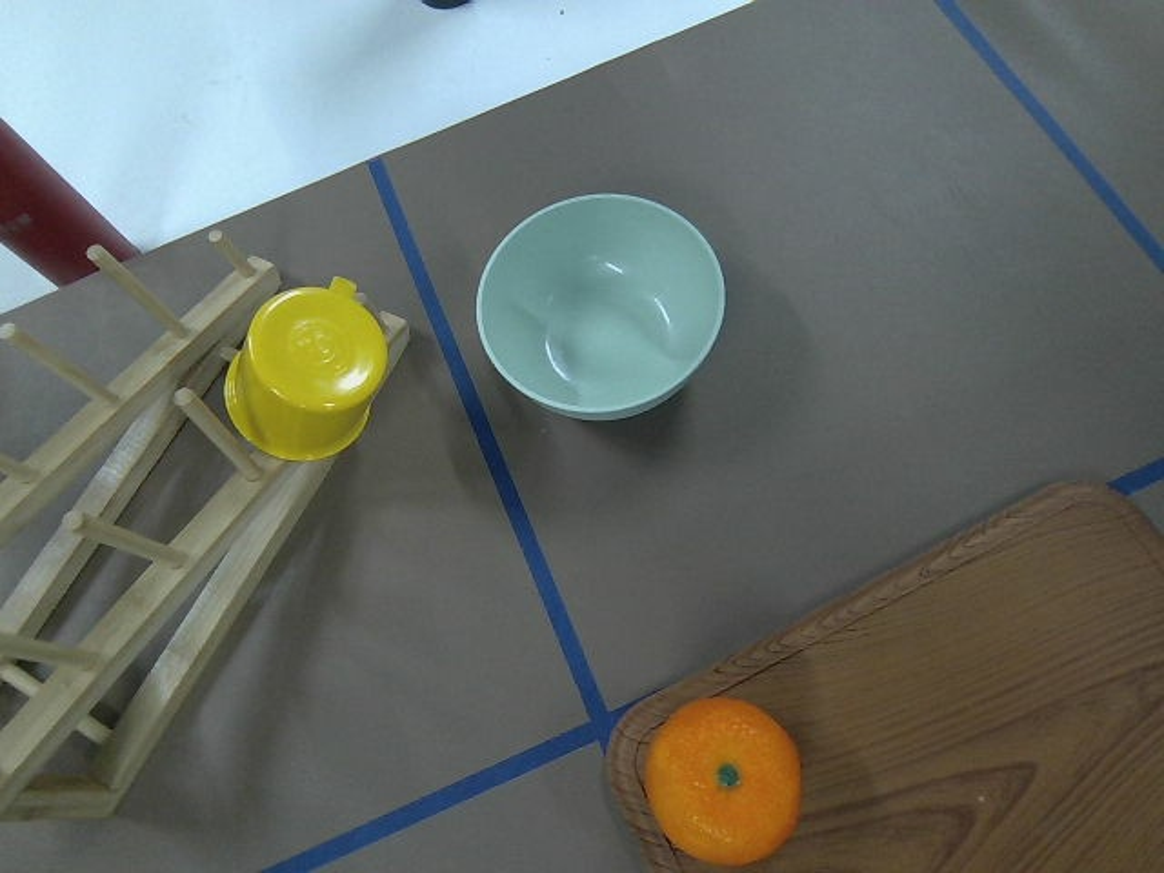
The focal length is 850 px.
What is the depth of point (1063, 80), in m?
0.540
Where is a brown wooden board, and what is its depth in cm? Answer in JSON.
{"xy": [972, 710], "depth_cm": 40.6}
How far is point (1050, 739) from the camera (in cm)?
39.8
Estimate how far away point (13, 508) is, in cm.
42.9
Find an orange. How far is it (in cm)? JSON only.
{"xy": [721, 777], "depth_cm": 35.8}
